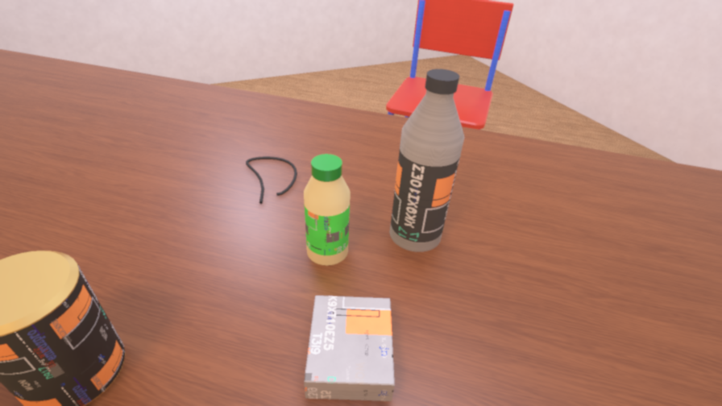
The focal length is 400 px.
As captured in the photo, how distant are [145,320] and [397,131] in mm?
477

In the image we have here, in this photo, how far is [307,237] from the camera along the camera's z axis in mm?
430

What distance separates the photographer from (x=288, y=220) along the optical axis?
49.6 cm

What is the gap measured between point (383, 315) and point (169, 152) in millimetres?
437

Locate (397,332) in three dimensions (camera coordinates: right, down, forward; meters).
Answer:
(0.035, 0.123, 0.377)

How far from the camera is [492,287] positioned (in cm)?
42.5

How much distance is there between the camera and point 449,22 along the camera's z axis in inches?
72.41

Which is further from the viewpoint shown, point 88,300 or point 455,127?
point 455,127

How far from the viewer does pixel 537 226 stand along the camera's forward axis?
0.51 meters

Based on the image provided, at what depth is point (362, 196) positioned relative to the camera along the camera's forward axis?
1.773 feet

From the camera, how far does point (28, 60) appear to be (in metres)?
0.88

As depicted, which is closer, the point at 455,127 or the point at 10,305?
the point at 10,305

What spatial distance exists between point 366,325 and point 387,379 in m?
0.05

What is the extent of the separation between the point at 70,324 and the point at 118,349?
2.76 inches

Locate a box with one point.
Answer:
[350, 350]

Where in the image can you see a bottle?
[326, 211]

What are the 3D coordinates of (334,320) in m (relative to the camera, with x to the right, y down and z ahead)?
(-0.023, 0.104, 0.352)

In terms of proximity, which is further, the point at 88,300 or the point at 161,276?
the point at 161,276

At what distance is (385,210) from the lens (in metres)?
0.52
